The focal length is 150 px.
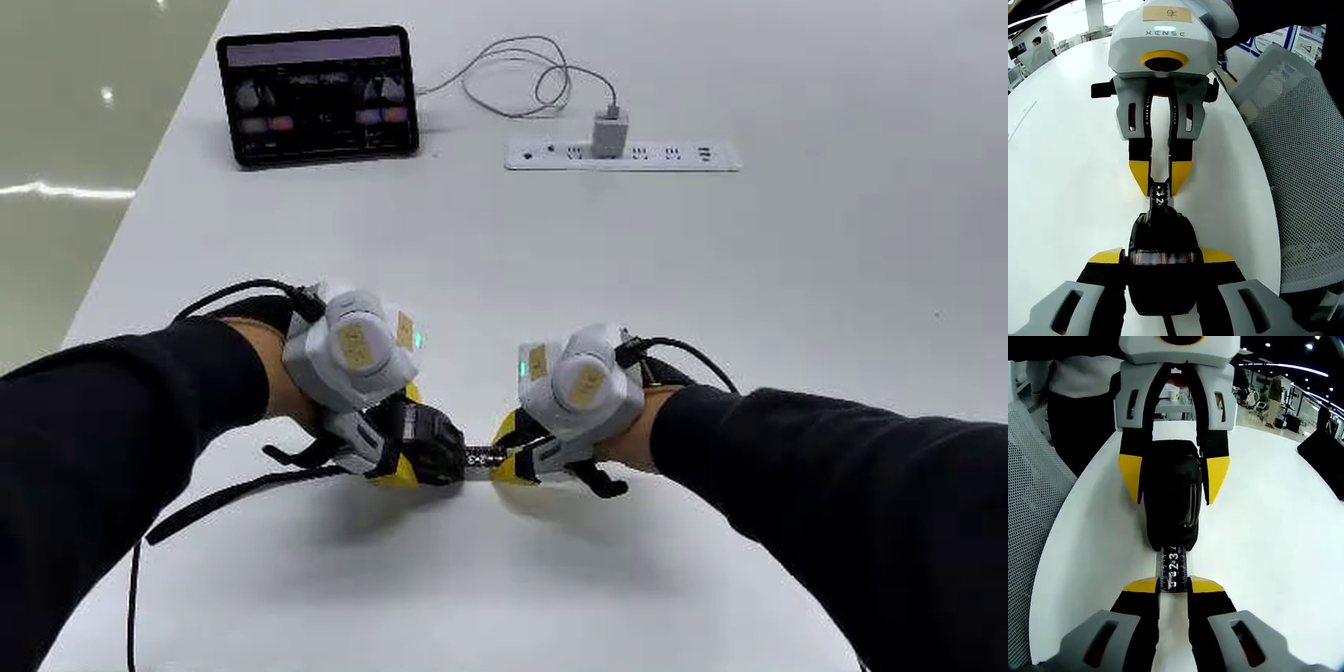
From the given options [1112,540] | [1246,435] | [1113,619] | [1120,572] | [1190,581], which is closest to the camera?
[1113,619]

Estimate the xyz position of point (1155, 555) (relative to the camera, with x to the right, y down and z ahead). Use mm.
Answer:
(-19, 50, 137)

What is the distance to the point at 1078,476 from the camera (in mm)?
242

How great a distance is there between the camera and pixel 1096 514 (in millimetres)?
169

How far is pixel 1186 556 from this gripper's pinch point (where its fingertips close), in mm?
21

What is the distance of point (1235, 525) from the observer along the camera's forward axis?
161mm

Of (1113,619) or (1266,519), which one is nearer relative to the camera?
(1113,619)

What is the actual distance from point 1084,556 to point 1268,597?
19.5 cm

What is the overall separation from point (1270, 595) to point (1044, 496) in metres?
0.332

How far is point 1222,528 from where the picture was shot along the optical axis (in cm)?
15.8

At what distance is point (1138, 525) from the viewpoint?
159 mm

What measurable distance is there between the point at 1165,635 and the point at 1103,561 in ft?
0.304

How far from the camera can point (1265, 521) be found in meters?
0.164

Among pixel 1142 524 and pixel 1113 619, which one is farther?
pixel 1142 524

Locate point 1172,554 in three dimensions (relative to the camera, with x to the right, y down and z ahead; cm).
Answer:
(-0.3, 4.5, 12.7)

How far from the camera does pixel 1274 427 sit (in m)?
2.857

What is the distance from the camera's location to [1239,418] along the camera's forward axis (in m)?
2.854

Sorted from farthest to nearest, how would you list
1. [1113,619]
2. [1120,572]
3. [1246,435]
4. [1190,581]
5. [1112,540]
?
1. [1246,435]
2. [1112,540]
3. [1120,572]
4. [1190,581]
5. [1113,619]

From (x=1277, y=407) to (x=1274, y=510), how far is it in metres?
4.873

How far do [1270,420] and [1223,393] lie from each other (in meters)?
4.486

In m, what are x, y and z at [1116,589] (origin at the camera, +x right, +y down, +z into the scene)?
(-0.053, 0.078, 0.111)

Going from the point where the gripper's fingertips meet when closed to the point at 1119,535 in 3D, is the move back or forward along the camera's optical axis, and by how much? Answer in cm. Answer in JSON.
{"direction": "forward", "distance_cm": 2.7}

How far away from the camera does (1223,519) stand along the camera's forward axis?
0.166 meters

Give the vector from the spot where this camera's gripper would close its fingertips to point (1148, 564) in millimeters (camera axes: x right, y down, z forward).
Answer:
(-24, -8, 6)

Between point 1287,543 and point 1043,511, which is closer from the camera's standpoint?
point 1287,543

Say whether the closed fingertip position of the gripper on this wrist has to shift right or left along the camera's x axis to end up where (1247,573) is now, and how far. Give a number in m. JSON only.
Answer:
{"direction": "right", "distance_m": 0.073}
